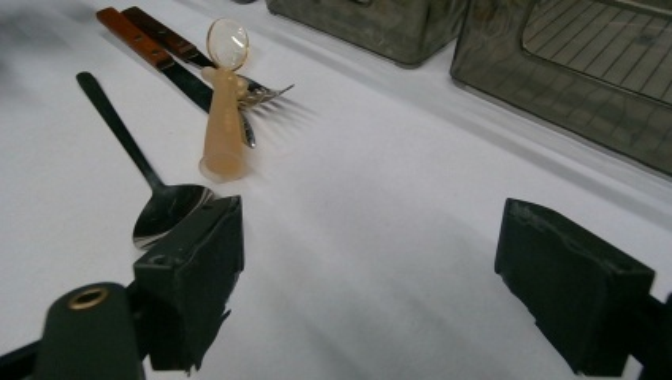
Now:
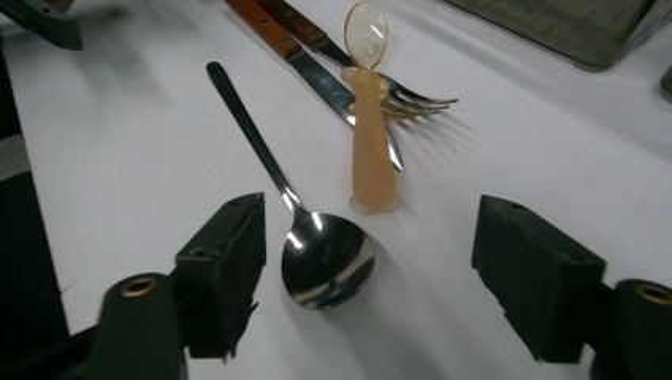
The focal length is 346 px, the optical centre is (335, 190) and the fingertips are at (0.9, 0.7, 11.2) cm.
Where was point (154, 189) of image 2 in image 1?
[9, 183]
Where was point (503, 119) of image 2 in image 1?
[340, 104]
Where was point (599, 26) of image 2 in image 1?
[405, 35]
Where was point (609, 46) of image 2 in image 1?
[415, 49]
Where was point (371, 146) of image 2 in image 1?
[220, 122]
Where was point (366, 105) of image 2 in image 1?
[221, 94]
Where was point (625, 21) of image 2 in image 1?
[419, 30]
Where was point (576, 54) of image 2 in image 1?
[394, 56]
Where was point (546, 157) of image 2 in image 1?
[370, 128]
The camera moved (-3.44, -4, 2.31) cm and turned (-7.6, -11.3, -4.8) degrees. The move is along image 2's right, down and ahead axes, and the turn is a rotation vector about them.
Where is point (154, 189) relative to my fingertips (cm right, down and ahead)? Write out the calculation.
Same point in image 1: (9, 183)
Lens distortion: small
Without the rotation = (9, 183) rotated by (7.6, 11.3, 4.8) degrees = (118, 120)
Parallax in y = 120 − 189 = -69 px
Pixels from centre = 120 − 190 = -70 px
Depth = (focal length × move down − pixels from centre × move ahead) ÷ parallax = (346 × (-4) − (-70) × 2.31) ÷ (-69) = (-1384 − (-161.7)) ÷ (-69) = -1222.3 ÷ (-69) = 17.7 cm
Right of the camera = (x − centre x) × depth ÷ focal length = (154 − 335) × 17.7 ÷ 346 = -9.3 cm
Down from the camera = (y − centre y) × depth ÷ focal length = (189 − 190) × 17.7 ÷ 346 = -0.1 cm
Offset = (right, down, depth) − fingertips = (-9.3, -0.1, 17.7) − (0.9, 0.7, 11.2) = (-10.2, -0.8, 6.5) cm
Would closing now pinch that exact spot? no
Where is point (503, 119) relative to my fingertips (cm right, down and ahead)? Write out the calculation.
Same point in image 1: (340, 104)
Lens distortion: small
Without the rotation = (340, 104) rotated by (7.6, 11.3, 4.8) degrees = (421, 54)
Parallax in x = 421 − 503 = -82 px
Pixels from centre = 421 − 335 = 86 px
Depth = (focal length × move right − pixels from centre × move ahead) ÷ parallax = (346 × (-3.44) − 86 × 2.31) ÷ (-82) = (-1190.24 − 198.66) ÷ (-82) = -1388.9 ÷ (-82) = 16.9 cm
Right of the camera = (x − centre x) × depth ÷ focal length = (503 − 335) × 16.9 ÷ 346 = 8.2 cm
Down from the camera = (y − centre y) × depth ÷ focal length = (119 − 190) × 16.9 ÷ 346 = -3.5 cm
Offset = (right, down, depth) − fingertips = (8.2, -3.5, 16.9) − (0.9, 0.7, 11.2) = (7.3, -4.2, 5.7) cm
Would closing now pinch that exact spot? no
